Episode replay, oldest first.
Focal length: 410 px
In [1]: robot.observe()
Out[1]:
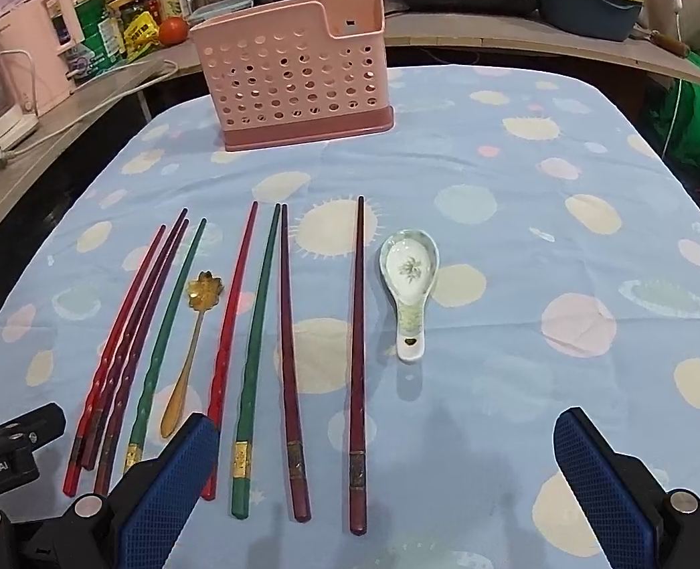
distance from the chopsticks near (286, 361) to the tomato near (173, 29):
94.0 centimeters
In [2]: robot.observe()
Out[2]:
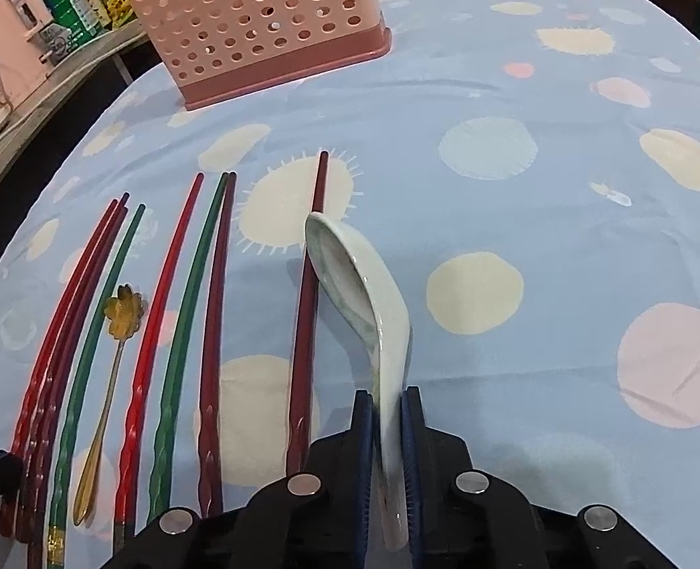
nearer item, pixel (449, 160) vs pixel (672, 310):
pixel (672, 310)
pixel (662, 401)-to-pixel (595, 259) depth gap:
3.5 centimeters
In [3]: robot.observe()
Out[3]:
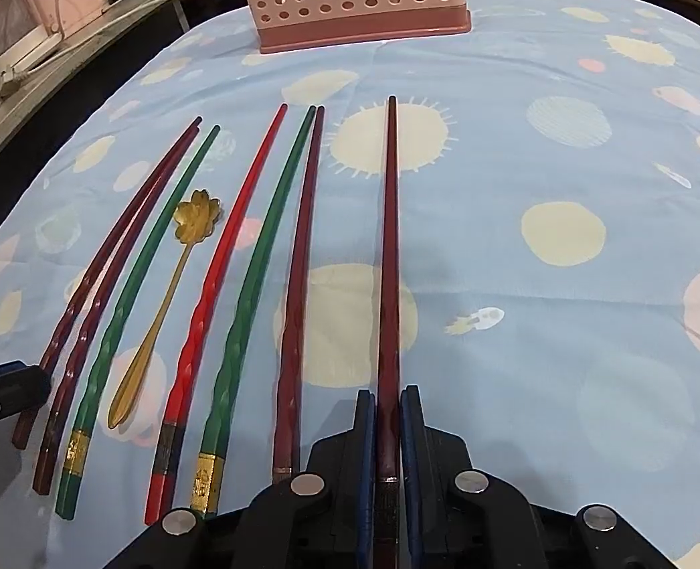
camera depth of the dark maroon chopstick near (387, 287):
15.1 centimeters
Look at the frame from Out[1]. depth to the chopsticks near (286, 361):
23.0 centimeters
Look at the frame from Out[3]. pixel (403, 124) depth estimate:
21.0 centimeters
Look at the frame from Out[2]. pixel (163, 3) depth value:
24.2 centimeters
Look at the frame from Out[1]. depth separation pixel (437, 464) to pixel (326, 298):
8.1 centimeters
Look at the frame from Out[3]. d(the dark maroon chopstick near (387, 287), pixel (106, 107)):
39.6 centimeters
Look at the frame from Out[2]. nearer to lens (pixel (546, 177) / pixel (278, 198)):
pixel (546, 177)
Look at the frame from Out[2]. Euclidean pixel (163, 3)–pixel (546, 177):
29.9 centimeters
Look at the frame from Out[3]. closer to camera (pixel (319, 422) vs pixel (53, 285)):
pixel (319, 422)
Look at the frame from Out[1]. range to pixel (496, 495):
16.3 centimeters
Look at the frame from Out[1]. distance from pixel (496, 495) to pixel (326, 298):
15.3 centimeters
